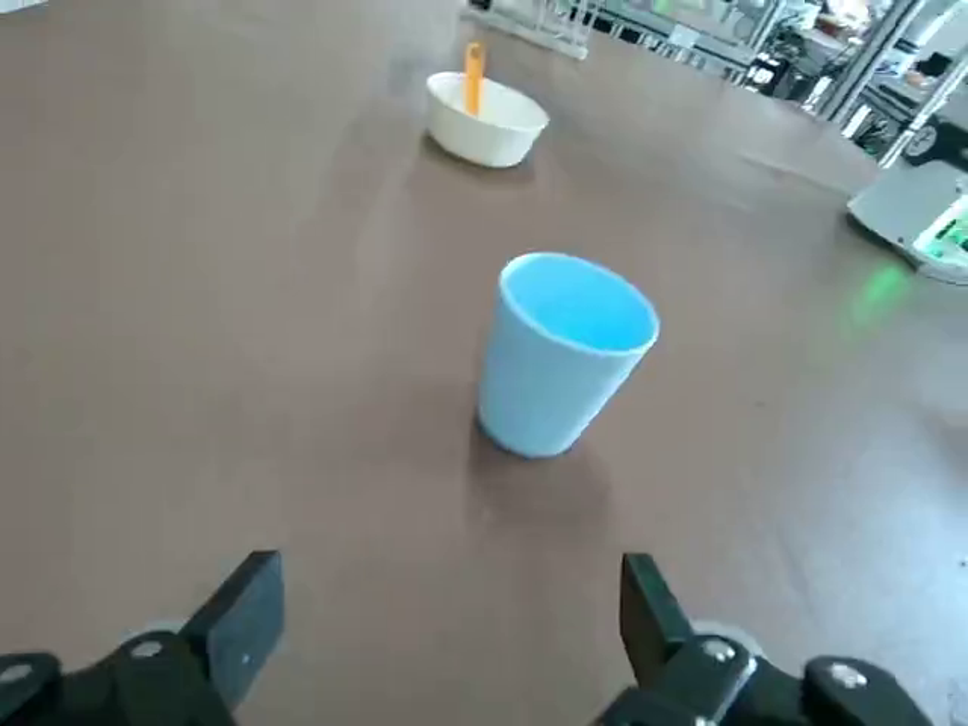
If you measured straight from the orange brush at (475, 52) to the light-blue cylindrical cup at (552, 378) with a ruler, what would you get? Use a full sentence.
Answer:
The actual distance between the orange brush at (475, 52) and the light-blue cylindrical cup at (552, 378) is close to 46.3 centimeters.
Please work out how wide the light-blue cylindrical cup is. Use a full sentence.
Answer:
To fit around the light-blue cylindrical cup, the fingers should spread 6.7 centimeters.
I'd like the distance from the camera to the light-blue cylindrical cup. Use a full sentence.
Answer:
Relative to the camera, the light-blue cylindrical cup sits at a depth of 26.0 centimeters.
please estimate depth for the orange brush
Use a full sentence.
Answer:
The distance from the camera to the orange brush is 58.7 centimeters.
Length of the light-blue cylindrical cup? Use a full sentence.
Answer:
The estimated length of the light-blue cylindrical cup is 10.3 centimeters.
